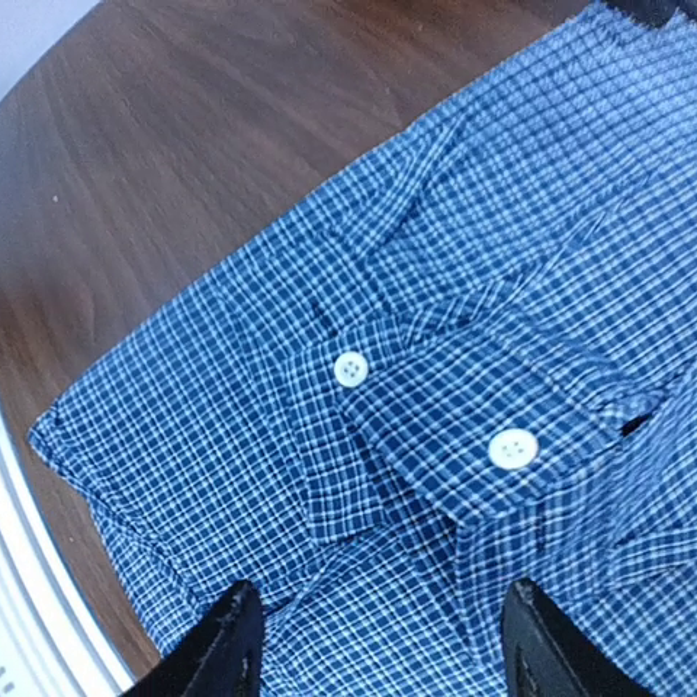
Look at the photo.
the buttoned cuff at (484,421) offset left or right: right: 3.3 centimeters
